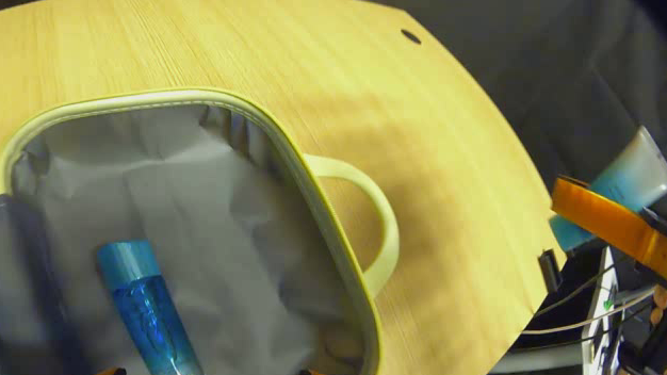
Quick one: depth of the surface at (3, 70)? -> About 0.244 meters
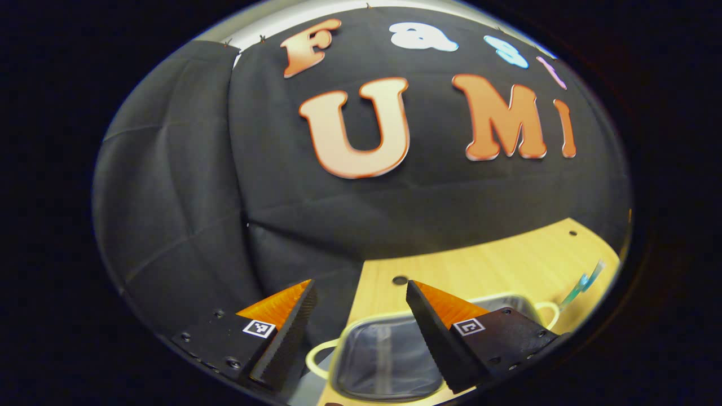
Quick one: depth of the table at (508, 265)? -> About 0.373 meters
